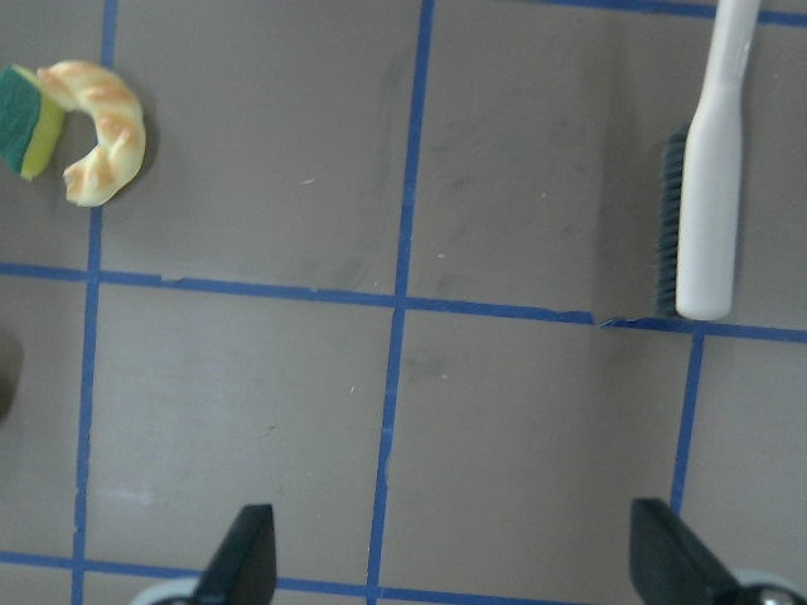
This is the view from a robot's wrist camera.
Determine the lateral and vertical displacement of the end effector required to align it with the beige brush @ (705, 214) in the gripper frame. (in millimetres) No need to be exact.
190 right, then 94 up
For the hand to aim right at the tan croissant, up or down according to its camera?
up
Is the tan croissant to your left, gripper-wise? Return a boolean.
True
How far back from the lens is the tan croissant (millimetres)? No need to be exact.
432
